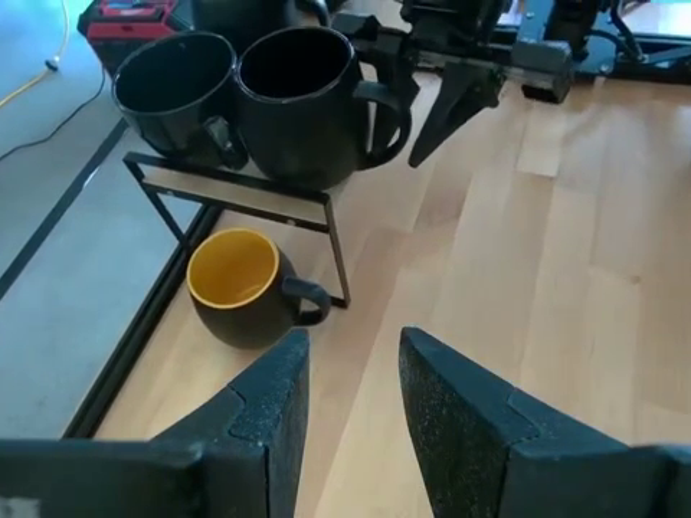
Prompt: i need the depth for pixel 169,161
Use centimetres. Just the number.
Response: 39.7

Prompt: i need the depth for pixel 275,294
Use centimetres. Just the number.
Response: 41.6

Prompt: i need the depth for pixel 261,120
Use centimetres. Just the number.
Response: 32.2

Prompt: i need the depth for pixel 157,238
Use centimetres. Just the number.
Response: 163.8

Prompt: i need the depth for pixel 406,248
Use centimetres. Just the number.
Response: 53.9

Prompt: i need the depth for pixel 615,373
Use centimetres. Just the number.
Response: 44.4

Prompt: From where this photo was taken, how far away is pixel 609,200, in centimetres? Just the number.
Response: 54.7

